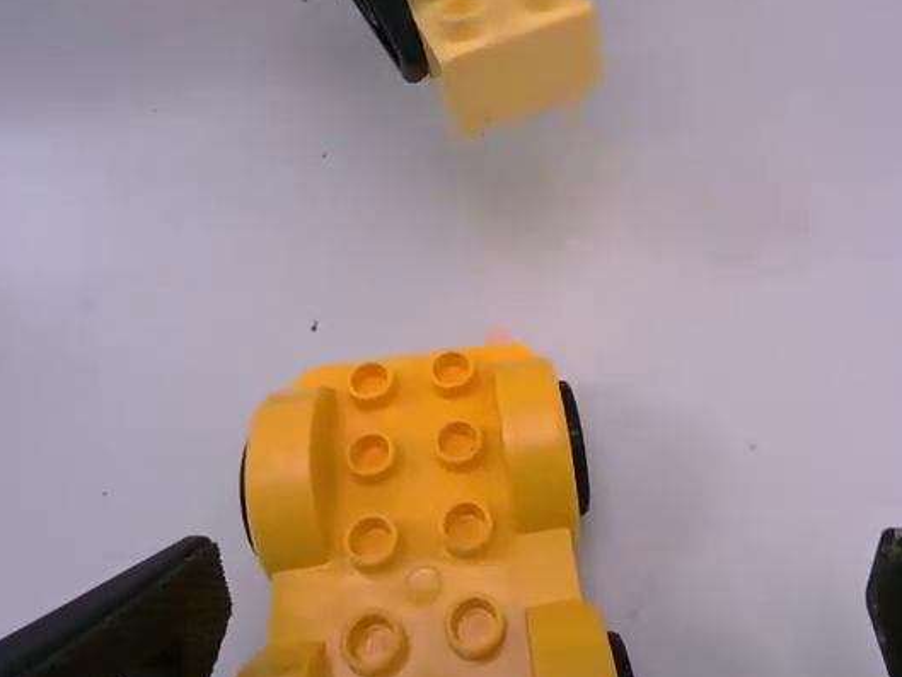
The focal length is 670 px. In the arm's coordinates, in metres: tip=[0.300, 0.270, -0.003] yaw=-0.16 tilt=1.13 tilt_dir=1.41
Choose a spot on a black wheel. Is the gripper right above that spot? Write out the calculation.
Black wheel: at (563, 386)
Where the gripper would land: (547, 599)
Error right in the image ≈ 0.004 m
Error up in the image ≈ 0.040 m
Image right, in the arm's axes = (cos(yaw), sin(yaw)) = (cos(-0.16), sin(-0.16)) = (0.987, -0.159)
Image up, in the arm's axes = (-sin(yaw), cos(yaw)) = (0.159, 0.987)
Move = error right × image right + error up × image up = 0.004 × (0.987, -0.159) + 0.040 × (0.159, 0.987) = (0.010, 0.039) m
Goal = tip + move = (0.300, 0.270) + (0.010, 0.039) = (0.310, 0.309) m
Distance to move = √(0.010² + 0.039²) = 0.040 m
Lined up (within 0.02 m)? 0.040 ≥ 0.02, so no
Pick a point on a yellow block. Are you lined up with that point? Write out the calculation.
Yellow block: at (510, 33)
Where the gripper would land: (547, 599)
Error right in the image ≈ -0.005 m
Error up in the image ≈ 0.093 m
Image right, in the arm's axes = (cos(yaw), sin(yaw)) = (cos(-0.16), sin(-0.16)) = (0.987, -0.159)
Image up, in the arm's axes = (-sin(yaw), cos(yaw)) = (0.159, 0.987)
Move = error right × image right + error up × image up = -0.005 × (0.987, -0.159) + 0.093 × (0.159, 0.987) = (0.010, 0.093) m
Goal = tip + move = (0.300, 0.270) + (0.010, 0.093) = (0.310, 0.363) m
Distance to move = √(0.010² + 0.093²) = 0.094 m
Lined up (within 0.02 m)? 0.094 ≥ 0.02, so no
